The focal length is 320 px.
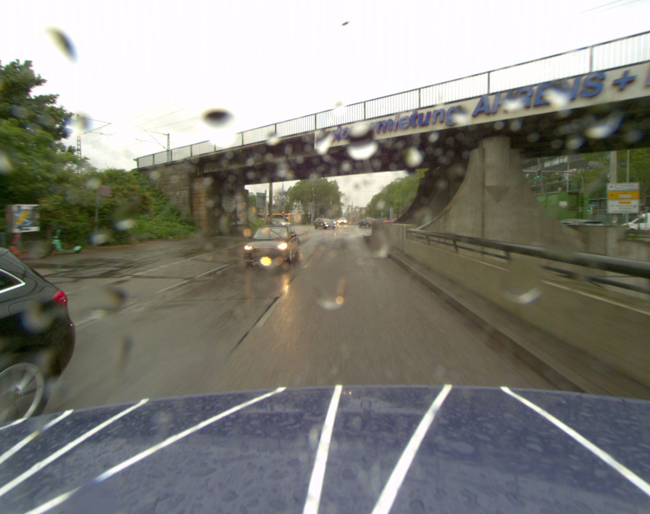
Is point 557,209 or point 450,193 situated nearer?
point 450,193

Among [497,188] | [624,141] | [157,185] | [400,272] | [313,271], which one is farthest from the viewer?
[157,185]

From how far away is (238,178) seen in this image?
95.6 feet

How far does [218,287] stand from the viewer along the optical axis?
8.72 m

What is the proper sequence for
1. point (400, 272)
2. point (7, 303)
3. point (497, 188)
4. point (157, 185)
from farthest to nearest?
point (157, 185), point (497, 188), point (400, 272), point (7, 303)

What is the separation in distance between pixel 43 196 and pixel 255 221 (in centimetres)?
2519

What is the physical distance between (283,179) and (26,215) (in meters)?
21.1

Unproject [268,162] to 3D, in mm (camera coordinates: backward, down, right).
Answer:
(-21442, -6348, -3765)

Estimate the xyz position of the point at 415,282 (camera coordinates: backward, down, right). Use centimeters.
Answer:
(-803, 62, 227)

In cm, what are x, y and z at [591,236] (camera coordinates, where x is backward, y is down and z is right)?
(-1267, -81, 1090)

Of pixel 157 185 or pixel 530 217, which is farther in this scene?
pixel 157 185

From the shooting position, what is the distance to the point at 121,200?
17.2 meters

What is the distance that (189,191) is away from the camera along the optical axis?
26036mm

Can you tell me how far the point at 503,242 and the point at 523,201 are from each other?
187 cm

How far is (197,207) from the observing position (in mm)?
26017

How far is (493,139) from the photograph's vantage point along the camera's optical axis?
12329mm

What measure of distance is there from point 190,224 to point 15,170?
13123 millimetres

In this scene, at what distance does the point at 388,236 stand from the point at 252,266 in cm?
714

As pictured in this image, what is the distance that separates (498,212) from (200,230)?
21133mm

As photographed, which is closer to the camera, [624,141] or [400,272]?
[400,272]

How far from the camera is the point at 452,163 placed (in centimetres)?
1691

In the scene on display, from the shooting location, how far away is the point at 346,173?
26799mm

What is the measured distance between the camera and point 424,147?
17528mm
